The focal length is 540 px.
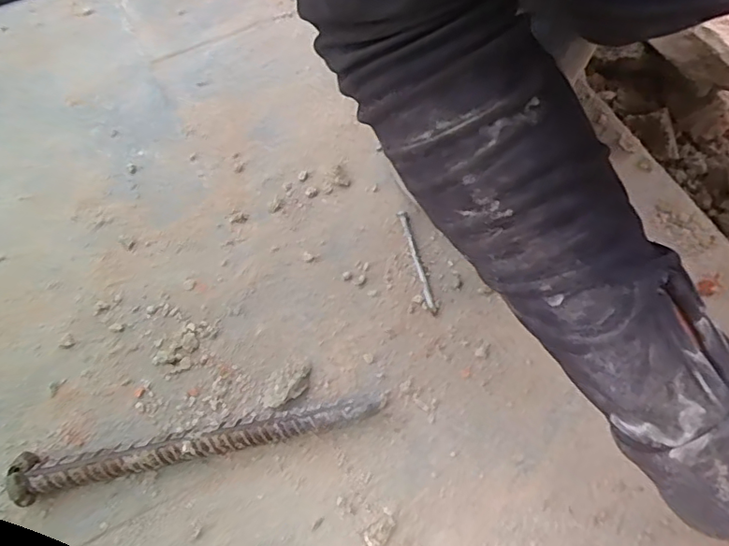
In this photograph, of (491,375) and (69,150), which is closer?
(491,375)

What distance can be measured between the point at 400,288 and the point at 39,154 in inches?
10.83

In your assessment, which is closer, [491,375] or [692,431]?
[692,431]

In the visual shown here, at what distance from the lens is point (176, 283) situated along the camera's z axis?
34.2 cm

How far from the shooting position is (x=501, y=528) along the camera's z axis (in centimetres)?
29.8

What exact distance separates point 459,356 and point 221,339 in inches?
5.76

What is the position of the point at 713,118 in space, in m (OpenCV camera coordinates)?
(0.284, -0.126, 0.459)

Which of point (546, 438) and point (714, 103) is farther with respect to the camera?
point (714, 103)

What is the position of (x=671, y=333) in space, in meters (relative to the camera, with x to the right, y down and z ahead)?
(0.108, 0.021, 0.198)

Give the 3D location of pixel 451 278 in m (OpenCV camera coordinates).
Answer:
(0.056, 0.003, 0.355)

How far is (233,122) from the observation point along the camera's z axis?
1.307ft

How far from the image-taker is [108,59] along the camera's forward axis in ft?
1.36

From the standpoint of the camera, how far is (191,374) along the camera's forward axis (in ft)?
1.05

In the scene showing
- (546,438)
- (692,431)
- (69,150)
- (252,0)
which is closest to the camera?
(692,431)

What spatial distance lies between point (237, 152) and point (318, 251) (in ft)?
0.33

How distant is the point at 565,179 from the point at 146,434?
0.26 m

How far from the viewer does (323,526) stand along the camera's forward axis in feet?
0.96

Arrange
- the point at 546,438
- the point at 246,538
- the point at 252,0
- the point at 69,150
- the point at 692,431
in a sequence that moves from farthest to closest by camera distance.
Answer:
the point at 252,0 > the point at 69,150 > the point at 546,438 > the point at 246,538 > the point at 692,431

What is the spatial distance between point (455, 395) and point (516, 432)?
0.04m

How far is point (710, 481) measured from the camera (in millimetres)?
191

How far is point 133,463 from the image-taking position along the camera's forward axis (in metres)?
0.28

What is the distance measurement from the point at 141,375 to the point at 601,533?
0.27m

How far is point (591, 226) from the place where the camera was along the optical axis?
0.20 meters
